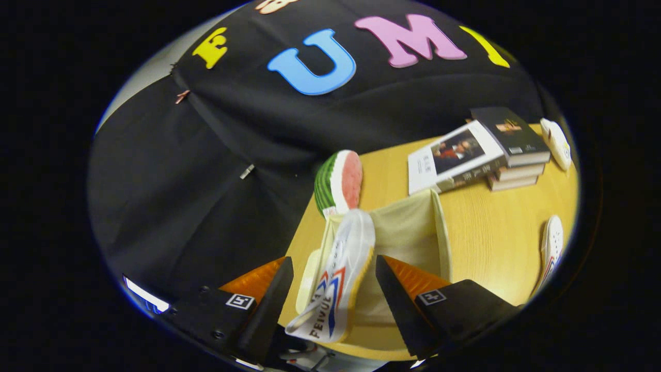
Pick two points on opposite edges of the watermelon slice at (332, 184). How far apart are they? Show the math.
True span ≈ 15.0 cm
Edge pixels: (314, 184), (361, 184)
Span in the image = 361 − 314 = 47 px
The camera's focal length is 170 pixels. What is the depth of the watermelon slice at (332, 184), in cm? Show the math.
Distance = focal length × true span / span in the image = 170 × 15.0 / 47 = 54.3 cm
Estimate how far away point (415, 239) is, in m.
0.327
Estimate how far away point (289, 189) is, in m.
1.027
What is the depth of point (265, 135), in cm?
80.1
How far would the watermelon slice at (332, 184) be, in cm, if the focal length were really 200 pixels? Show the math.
Distance = focal length × true span / span in the image = 200 × 15.0 / 47 = 63.8 cm
